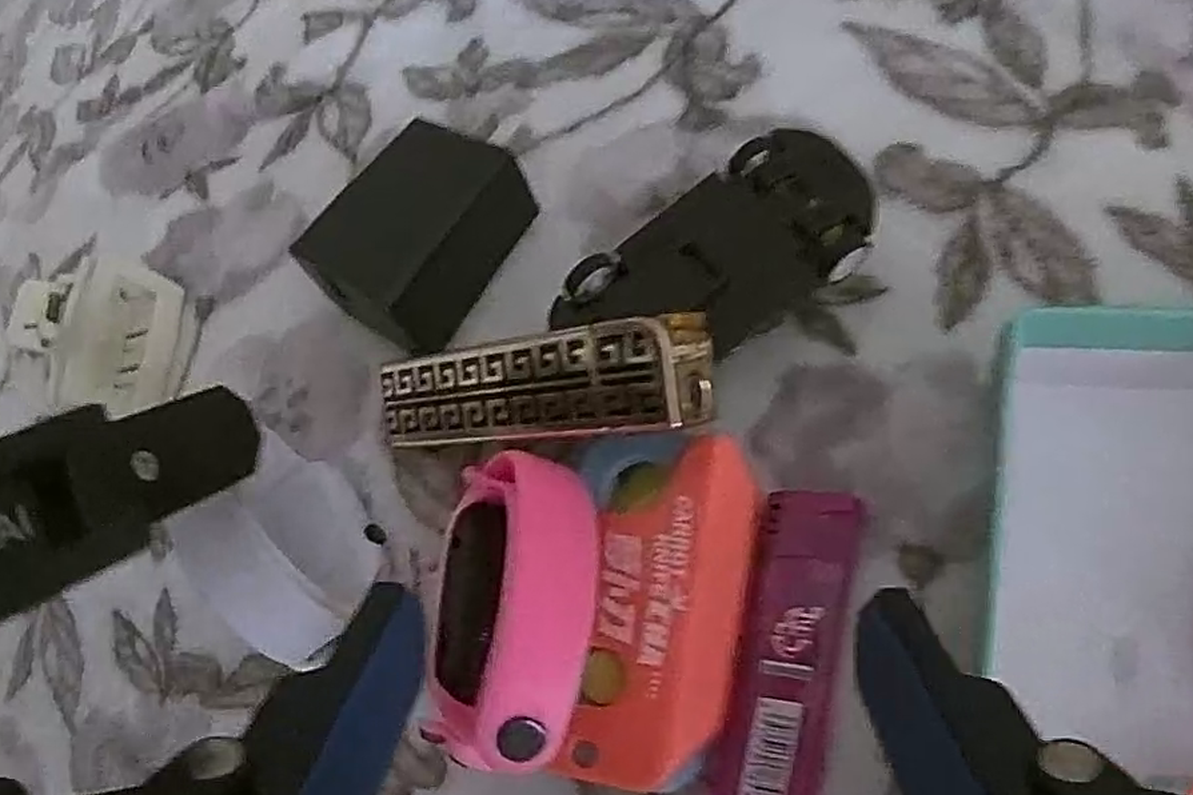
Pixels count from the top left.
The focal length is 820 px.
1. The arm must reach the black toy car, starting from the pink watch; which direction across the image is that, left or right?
right
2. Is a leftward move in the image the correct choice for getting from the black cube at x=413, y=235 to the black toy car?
no
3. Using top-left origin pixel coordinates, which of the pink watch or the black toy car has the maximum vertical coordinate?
the pink watch
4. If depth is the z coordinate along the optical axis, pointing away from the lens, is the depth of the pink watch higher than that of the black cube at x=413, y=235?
no
